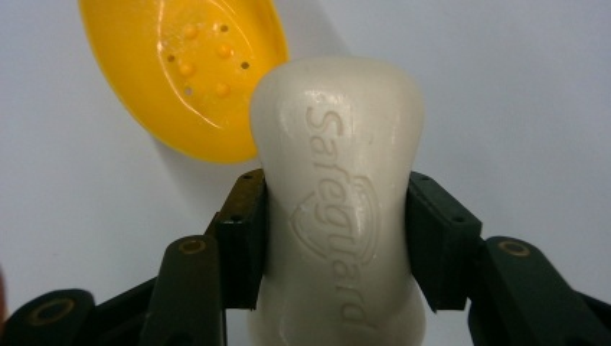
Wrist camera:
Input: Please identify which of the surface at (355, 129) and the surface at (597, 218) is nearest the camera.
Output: The surface at (355, 129).
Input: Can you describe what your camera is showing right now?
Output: I see a white bar of Safeguard soap between two black gripper fingers, with a yellow dish that has small holes lying on a white surface beside it.
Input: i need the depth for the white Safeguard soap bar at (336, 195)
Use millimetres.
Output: Approximately 70 millimeters.
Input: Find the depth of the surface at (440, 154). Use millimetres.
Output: Approximately 180 millimeters.
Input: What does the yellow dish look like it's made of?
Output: It looks like plastic.
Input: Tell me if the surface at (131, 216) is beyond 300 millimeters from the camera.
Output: No.
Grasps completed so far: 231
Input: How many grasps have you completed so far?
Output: I have completed 231 grasps so far.
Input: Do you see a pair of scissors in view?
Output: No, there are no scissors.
